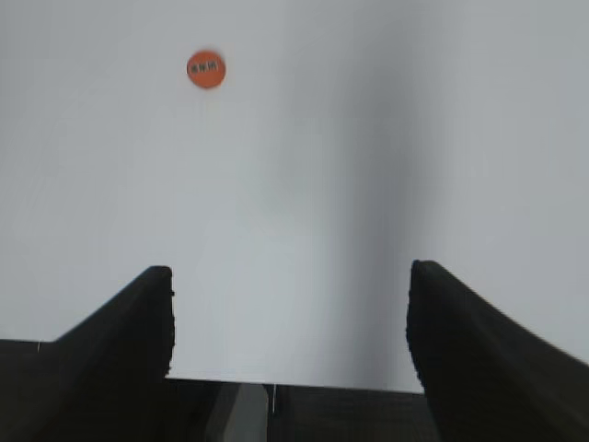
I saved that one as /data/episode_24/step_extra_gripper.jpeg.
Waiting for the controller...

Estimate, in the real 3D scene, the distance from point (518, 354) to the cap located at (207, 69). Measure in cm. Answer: 35.8 cm.
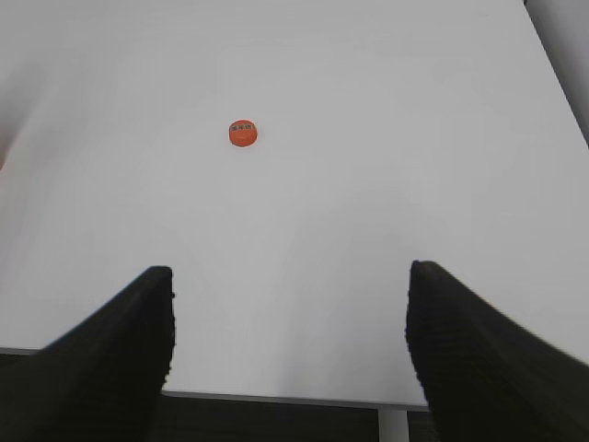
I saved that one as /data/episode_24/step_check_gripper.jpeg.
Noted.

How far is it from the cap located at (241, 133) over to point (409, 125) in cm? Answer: 18.7 cm.
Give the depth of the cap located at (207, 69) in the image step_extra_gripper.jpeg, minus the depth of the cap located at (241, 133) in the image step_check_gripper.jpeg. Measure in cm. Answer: -9.3 cm.
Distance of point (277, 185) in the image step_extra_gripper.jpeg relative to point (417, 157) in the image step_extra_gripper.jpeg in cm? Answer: 12.2 cm.
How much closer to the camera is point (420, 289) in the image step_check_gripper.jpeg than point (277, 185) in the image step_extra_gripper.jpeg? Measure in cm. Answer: 28.4 cm.
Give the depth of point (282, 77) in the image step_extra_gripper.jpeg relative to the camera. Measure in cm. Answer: 39.0 cm.
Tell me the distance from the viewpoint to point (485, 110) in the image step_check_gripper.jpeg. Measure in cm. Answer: 52.0 cm.
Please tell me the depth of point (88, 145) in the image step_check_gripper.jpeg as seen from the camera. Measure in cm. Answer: 48.7 cm.
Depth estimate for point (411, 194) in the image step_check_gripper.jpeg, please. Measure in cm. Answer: 44.8 cm.
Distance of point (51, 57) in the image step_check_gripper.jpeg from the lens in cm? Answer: 57.7 cm.
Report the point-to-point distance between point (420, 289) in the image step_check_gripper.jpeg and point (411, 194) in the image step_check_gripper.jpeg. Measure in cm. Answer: 35.1 cm.
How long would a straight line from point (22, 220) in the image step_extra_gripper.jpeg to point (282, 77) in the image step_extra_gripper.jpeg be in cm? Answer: 26.1 cm.
